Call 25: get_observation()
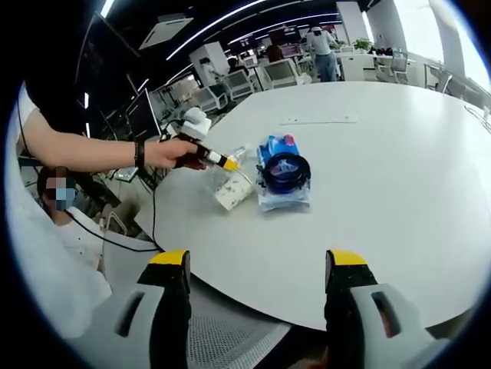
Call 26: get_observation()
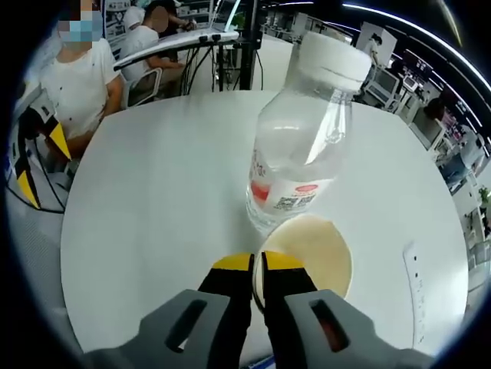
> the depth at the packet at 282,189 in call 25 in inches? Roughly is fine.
13
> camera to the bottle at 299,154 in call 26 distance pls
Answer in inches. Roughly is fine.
3
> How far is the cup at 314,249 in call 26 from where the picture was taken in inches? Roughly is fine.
4
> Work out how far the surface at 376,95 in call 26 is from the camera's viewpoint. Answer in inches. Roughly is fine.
66
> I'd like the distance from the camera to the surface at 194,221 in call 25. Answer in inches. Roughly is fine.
15
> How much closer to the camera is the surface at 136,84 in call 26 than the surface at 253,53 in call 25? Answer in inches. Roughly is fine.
74
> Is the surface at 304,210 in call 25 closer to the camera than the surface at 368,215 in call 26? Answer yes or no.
No.
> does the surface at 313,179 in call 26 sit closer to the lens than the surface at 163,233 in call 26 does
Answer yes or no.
Yes.
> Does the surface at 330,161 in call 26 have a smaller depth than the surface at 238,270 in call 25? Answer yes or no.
Yes.
